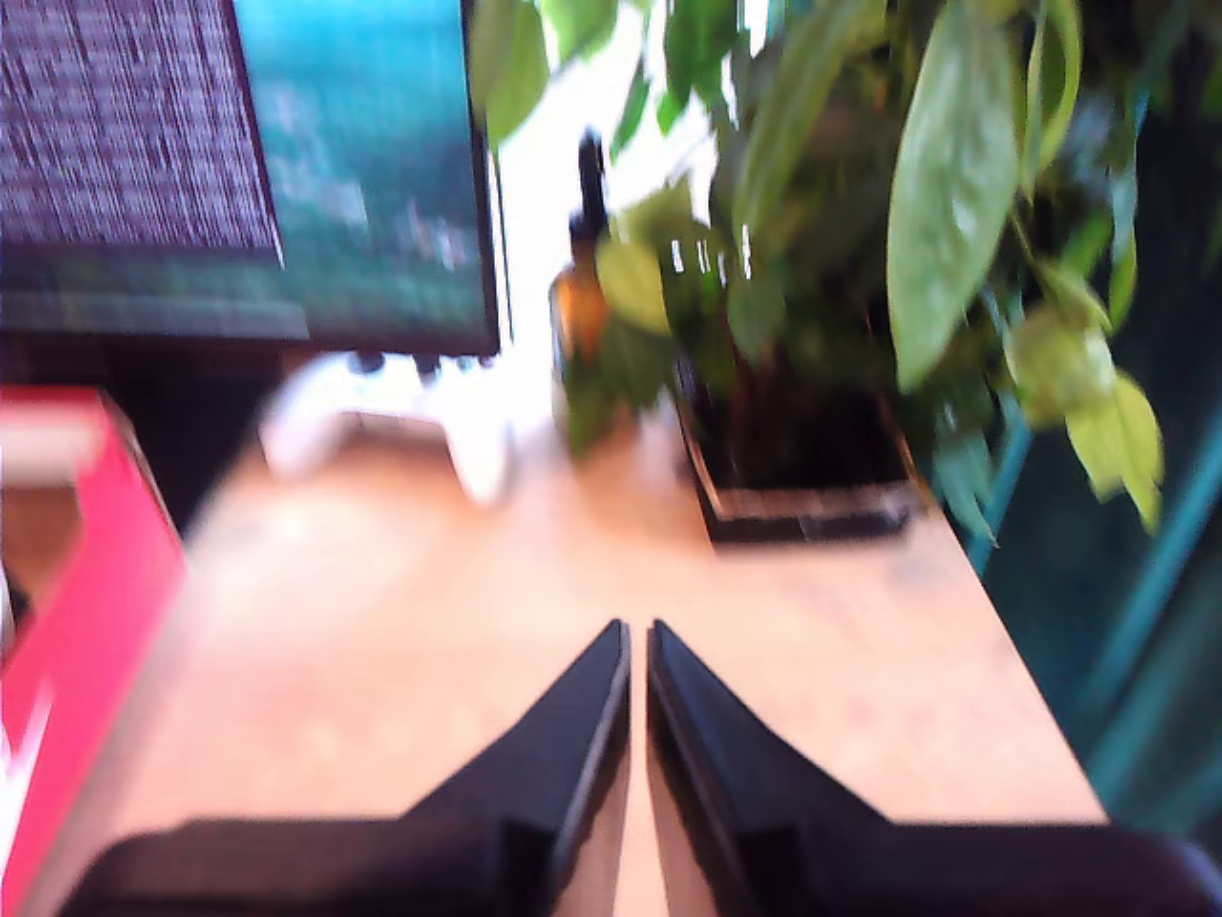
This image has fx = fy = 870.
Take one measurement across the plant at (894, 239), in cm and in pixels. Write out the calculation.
Actual span ≈ 22.4 cm
Edge pixels: (637, 206), (1135, 271)
Span in the image = √((1135 - 637)² + (271 - 206)²) = 502 px
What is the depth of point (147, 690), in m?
0.434
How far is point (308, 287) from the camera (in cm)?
43.8
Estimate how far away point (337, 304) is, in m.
0.443
